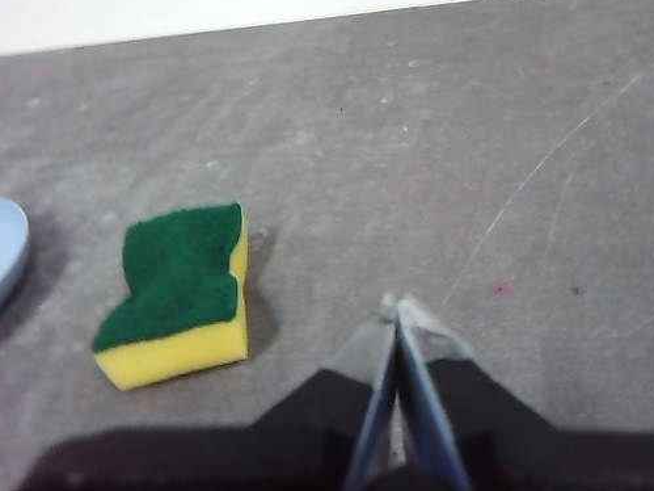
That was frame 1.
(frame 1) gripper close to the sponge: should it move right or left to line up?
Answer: Left
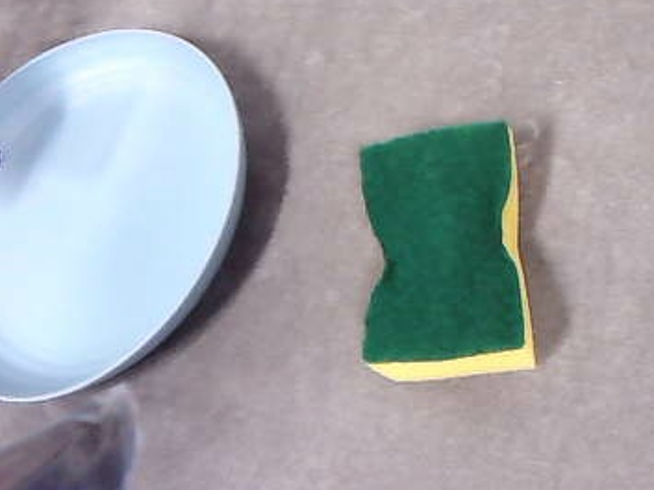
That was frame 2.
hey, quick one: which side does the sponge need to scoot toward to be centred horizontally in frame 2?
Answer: Left
